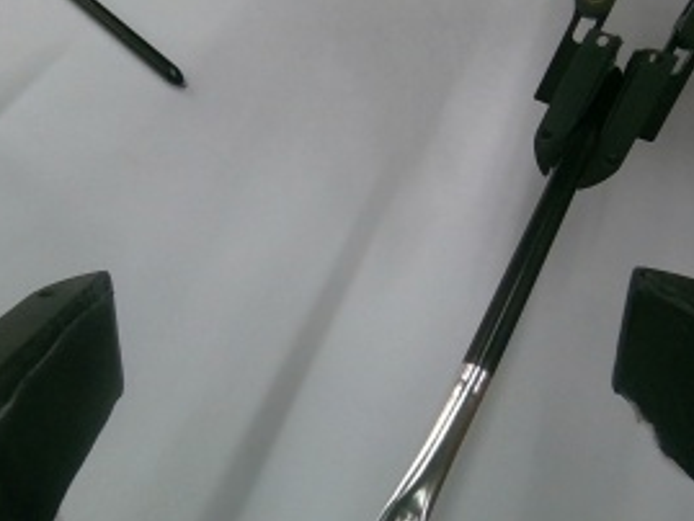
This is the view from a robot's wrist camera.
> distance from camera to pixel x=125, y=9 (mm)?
About 257 millimeters.
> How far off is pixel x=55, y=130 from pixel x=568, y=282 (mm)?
Just about 213 millimeters.
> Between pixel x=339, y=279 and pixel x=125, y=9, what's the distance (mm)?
About 170 millimeters apart.
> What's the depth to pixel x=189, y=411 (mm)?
About 176 millimeters.
